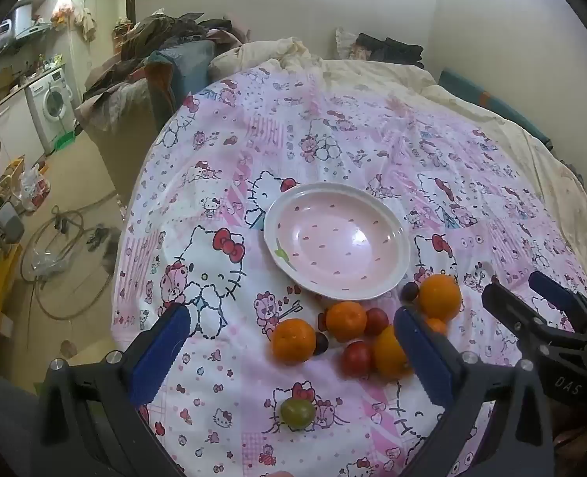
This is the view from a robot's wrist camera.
Question: From the camera, how far is the empty pink strawberry-pattern plate at pixel (337, 204)?
Answer: 37.3 centimeters

Question: What distance is the green tomato at pixel (298, 413) from the camera at?
Answer: 16.8 centimeters

Question: Taking the spot at (208, 240) as the reference, how far behind it is the spot at (129, 188) in depth?
Answer: 50.3 centimeters

Question: camera to the sofa at pixel (164, 60) distance pls
Answer: 31.4 centimeters

Question: Could you tell me how far apart the sofa at pixel (164, 60) and the empty pink strawberry-pattern plate at pixel (337, 204) really are?
Answer: 42.5 centimeters

